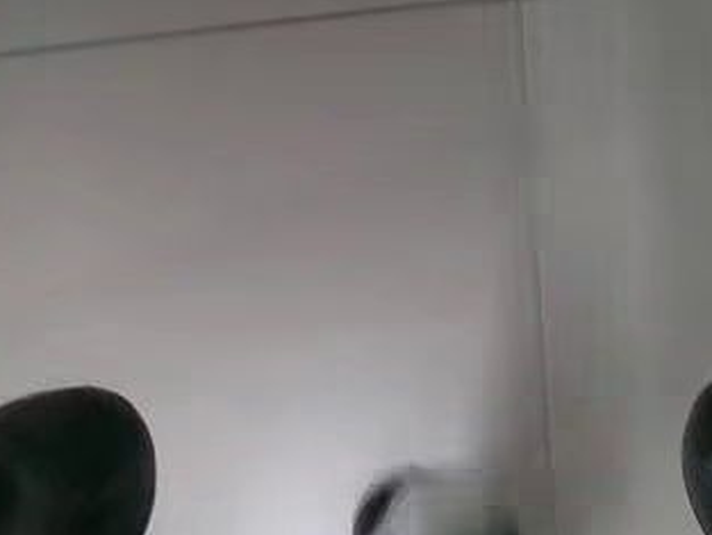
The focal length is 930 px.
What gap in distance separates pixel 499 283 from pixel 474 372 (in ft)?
0.199

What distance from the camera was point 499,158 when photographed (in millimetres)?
624

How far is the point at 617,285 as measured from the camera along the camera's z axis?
1.985 feet

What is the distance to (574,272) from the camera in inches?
23.97

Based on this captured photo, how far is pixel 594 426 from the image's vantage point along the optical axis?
23.32 inches

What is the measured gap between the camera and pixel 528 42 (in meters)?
0.628

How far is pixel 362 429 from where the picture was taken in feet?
2.003

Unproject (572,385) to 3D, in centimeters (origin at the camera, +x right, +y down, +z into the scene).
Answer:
(14.0, 7.7, 59.8)

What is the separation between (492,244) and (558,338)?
0.075 m

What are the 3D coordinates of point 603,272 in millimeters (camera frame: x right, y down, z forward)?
(162, 3, 607)

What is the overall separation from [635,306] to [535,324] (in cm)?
6.5

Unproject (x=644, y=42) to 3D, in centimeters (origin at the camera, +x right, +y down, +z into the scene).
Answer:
(18.9, -14.7, 62.3)

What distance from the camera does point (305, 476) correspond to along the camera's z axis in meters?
0.611

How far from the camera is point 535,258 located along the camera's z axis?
613mm

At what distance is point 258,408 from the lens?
0.623 metres

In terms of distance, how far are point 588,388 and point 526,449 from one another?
2.21 inches
